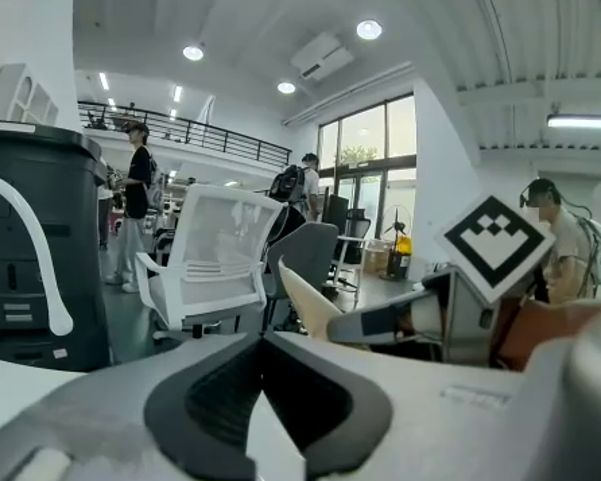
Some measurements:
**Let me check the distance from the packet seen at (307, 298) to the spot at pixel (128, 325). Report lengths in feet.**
4.7

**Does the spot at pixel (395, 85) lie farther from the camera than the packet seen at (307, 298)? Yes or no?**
Yes.

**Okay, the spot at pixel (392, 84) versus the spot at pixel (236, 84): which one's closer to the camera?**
spot at pixel (392, 84)

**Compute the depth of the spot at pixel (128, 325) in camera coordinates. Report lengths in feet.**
3.2

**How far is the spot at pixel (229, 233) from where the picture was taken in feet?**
2.5

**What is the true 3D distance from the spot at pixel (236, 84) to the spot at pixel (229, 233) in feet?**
20.5

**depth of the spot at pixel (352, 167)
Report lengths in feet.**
17.7

